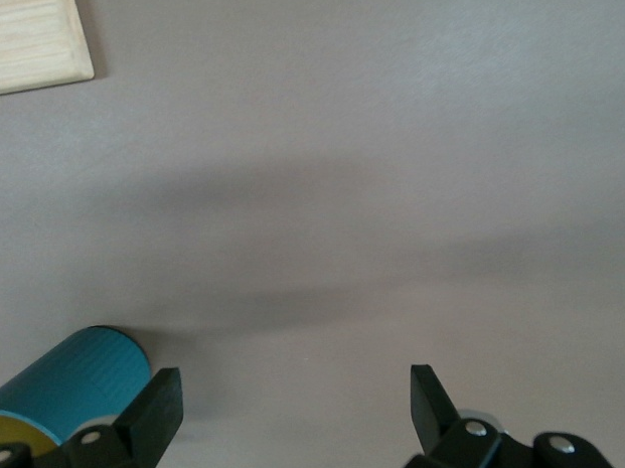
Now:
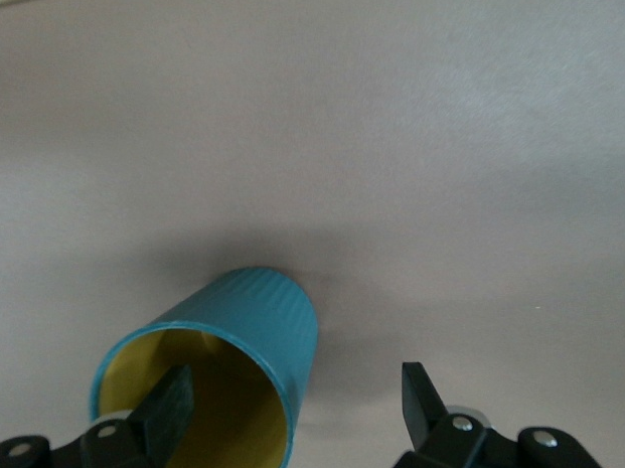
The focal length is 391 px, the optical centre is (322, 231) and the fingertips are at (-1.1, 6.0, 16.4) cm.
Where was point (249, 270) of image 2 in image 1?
[91, 332]
